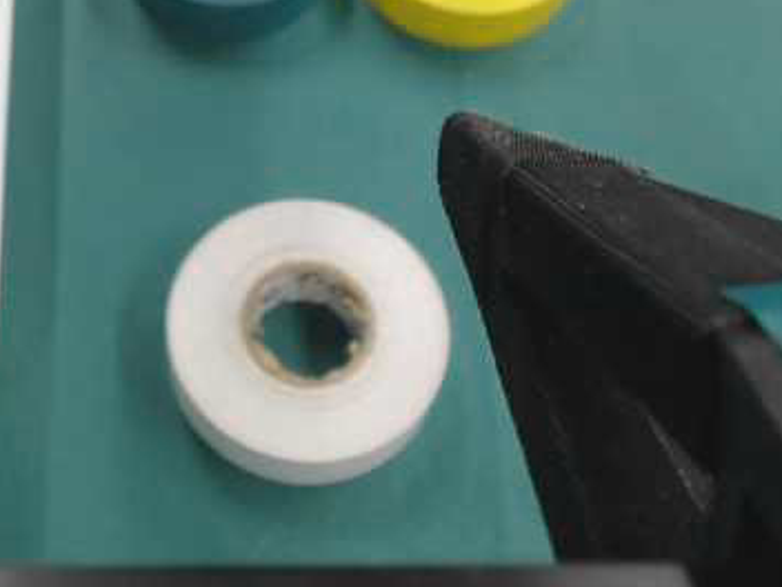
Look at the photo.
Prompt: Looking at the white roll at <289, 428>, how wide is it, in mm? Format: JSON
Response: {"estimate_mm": 76}

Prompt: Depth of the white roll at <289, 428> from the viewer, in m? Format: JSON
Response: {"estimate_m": 0.375}

